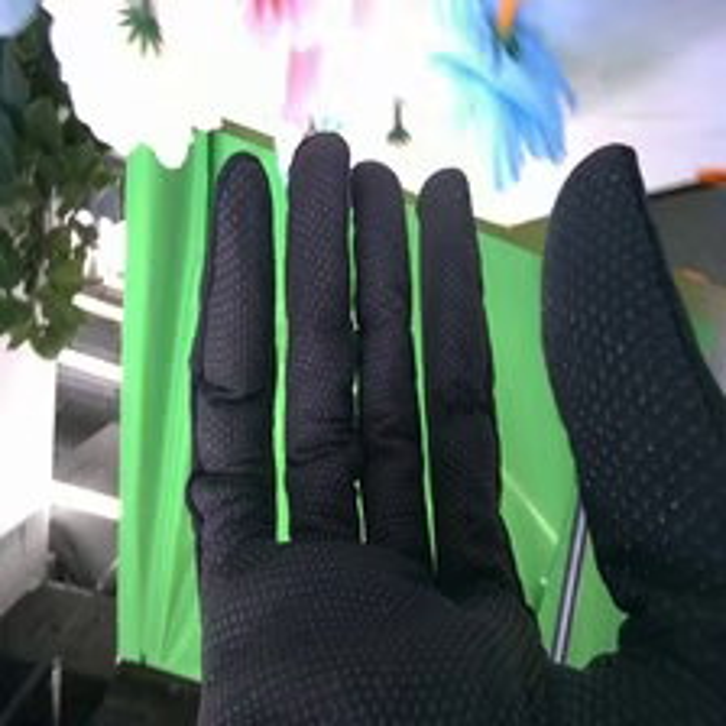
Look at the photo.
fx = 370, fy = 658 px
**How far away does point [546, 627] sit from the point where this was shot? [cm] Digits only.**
130.9

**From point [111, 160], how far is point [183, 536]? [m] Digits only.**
2.039

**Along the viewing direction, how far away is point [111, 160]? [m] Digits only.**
2.515

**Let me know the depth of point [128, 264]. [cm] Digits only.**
114.9

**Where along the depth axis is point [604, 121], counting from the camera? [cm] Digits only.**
14.5

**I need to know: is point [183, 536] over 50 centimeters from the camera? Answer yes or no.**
yes

